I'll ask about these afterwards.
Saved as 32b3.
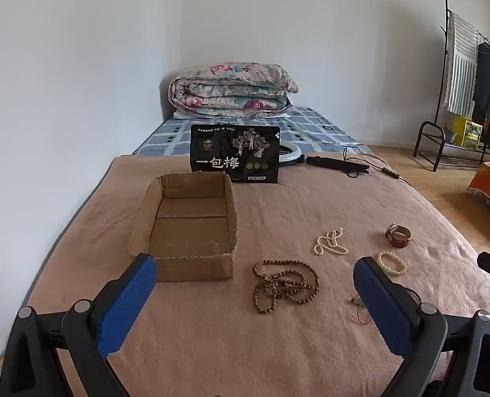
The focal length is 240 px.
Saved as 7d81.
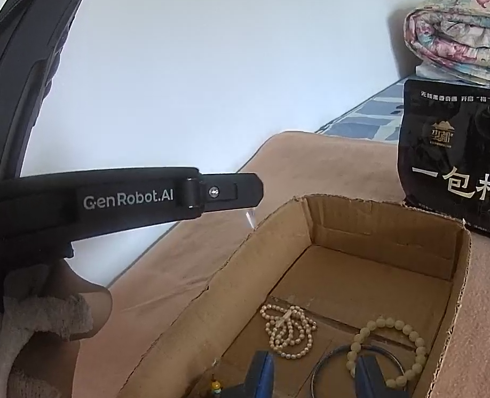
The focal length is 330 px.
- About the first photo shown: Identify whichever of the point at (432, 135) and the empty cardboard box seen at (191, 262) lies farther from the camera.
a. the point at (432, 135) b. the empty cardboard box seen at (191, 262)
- a.
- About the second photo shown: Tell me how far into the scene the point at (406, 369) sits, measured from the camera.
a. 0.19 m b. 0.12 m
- a.
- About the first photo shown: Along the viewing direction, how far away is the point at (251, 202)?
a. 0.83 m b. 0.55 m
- b.
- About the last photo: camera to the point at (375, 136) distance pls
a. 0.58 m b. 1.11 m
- a.
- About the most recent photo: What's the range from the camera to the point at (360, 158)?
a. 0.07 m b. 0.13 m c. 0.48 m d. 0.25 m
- c.
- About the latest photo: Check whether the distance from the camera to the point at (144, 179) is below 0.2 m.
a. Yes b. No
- a.
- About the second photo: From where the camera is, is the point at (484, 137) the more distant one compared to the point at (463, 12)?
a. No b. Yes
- a.
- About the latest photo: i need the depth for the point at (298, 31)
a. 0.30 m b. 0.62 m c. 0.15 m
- b.
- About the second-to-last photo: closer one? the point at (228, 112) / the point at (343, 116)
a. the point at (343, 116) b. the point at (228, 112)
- b.
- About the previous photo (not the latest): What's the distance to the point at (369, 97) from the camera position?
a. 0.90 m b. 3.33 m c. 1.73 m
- c.
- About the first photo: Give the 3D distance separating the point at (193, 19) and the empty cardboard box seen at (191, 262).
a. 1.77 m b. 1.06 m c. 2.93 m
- a.
